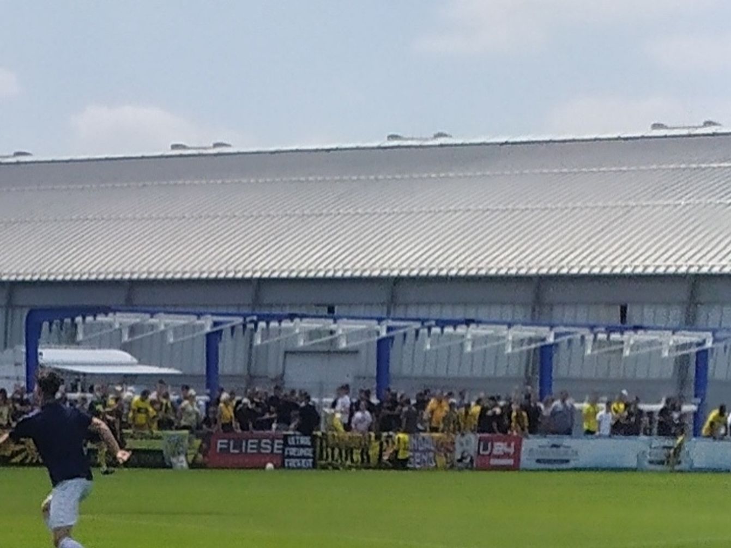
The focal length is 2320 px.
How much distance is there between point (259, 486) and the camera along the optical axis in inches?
1385

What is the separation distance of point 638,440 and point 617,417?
5.19m

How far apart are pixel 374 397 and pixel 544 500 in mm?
21943

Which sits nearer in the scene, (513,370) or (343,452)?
(343,452)

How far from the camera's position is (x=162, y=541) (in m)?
23.3

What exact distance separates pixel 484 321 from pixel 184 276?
20.1 metres

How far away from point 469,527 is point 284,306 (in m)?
46.7

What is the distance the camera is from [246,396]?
158ft

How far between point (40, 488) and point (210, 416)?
489 inches

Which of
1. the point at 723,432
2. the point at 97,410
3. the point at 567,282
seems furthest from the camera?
the point at 567,282

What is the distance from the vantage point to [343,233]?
7449cm

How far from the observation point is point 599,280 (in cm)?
6827

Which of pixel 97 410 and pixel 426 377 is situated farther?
pixel 426 377

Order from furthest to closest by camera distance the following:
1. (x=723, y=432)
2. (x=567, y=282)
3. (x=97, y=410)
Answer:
(x=567, y=282) → (x=723, y=432) → (x=97, y=410)

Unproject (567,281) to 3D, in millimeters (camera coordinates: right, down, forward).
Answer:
(5986, 235, 68670)

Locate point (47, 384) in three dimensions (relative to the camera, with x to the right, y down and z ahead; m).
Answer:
(-2.37, 0.83, 17.36)

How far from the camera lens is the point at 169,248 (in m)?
76.5

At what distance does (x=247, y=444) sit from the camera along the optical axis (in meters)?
43.4

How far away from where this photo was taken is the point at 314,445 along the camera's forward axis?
144ft

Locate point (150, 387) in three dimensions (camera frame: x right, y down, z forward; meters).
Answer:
(-6.31, 3.33, 68.15)

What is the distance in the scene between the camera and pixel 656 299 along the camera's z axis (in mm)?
67348

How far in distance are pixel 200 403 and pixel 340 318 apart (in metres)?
5.42
